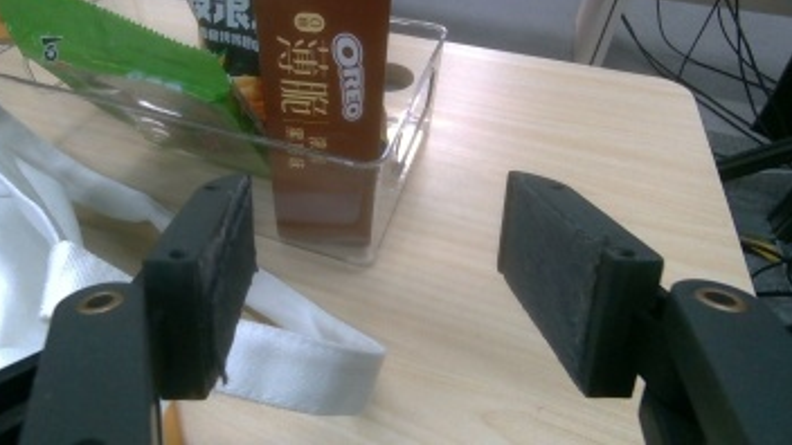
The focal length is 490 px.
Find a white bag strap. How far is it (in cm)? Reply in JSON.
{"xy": [304, 365], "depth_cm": 15.5}
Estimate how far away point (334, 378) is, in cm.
16.0
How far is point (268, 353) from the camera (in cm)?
15.3
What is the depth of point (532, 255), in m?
0.09
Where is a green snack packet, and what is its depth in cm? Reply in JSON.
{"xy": [151, 79], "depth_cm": 20.7}
